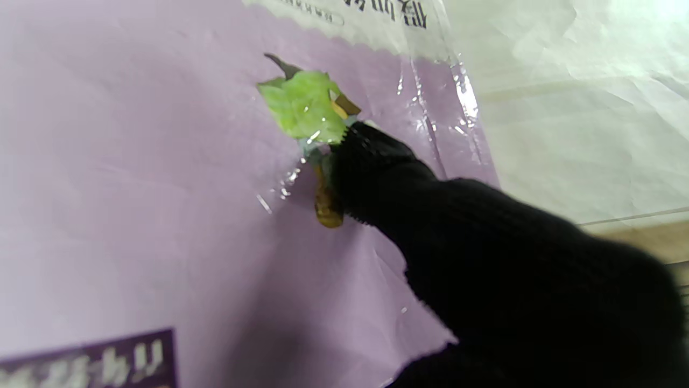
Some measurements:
> Estimate depth: the point at <630, 222>.
A: 3.793 m B: 0.871 m C: 0.417 m D: 1.818 m
C
> Camera-to-point at <624, 23> range?
A: 0.240 m B: 0.510 m
B
> Depth of the point at <520, 71> from the viewer?
A: 0.477 m B: 0.853 m
A
> Find the distance between the point at <564, 117> and the point at <624, 23>.
A: 0.141 m B: 0.244 m
B
> How far is the point at <618, 19> from me, looking through this camera?
A: 0.112 m B: 0.240 m C: 0.511 m
C
